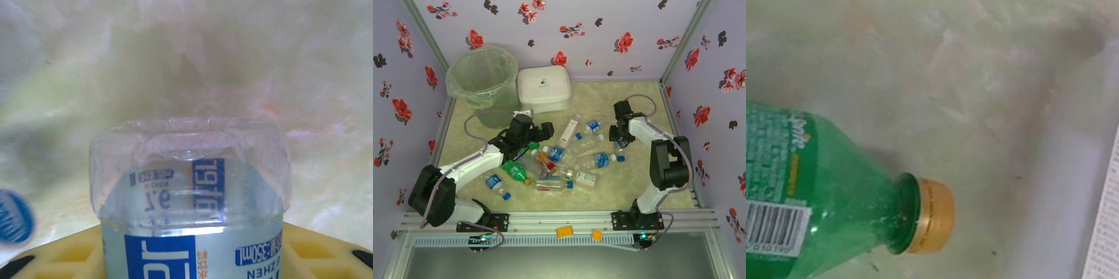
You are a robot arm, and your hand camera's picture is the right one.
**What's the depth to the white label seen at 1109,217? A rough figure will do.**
22 cm

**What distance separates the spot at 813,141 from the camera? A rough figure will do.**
19 cm

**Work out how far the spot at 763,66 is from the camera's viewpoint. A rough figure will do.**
25 cm

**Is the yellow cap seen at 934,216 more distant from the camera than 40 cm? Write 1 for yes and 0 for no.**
0

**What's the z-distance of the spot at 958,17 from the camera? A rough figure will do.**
30 cm

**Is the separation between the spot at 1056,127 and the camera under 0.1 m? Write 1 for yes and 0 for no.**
0

